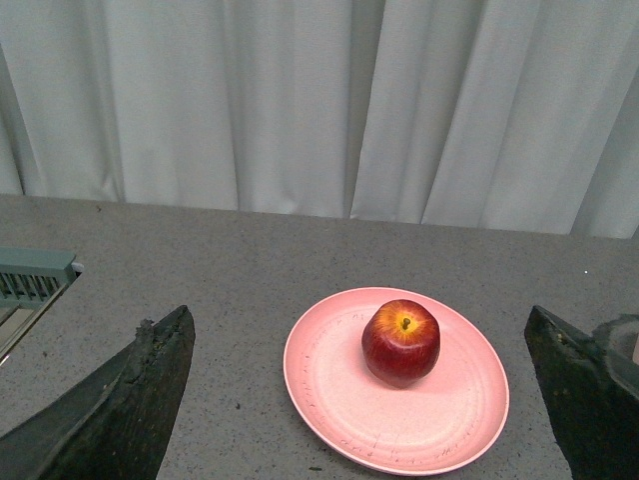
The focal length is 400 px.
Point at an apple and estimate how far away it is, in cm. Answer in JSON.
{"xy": [401, 341], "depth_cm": 37.9}
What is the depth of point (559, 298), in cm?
56.2
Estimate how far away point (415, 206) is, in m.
0.70
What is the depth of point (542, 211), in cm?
68.6
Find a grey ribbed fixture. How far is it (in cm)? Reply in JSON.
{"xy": [36, 275], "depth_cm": 57.2}
